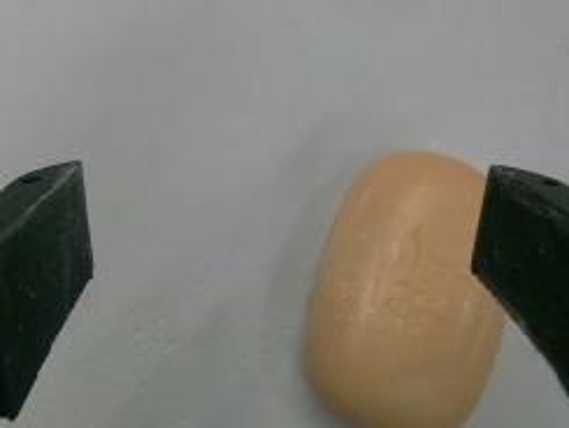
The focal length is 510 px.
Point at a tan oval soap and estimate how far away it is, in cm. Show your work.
Position in the image: (405, 315)
Edges: (318, 271), (502, 320)
Span in the image = √((502 - 318)² + (320 - 271)²) = 190 px
Actual span ≈ 5.5 cm
Depth = focal length × actual span / span in the image = 510 × 5.5 / 190 = 14.8 cm
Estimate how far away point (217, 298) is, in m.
0.178
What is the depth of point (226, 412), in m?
0.167
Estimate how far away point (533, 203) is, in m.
0.086
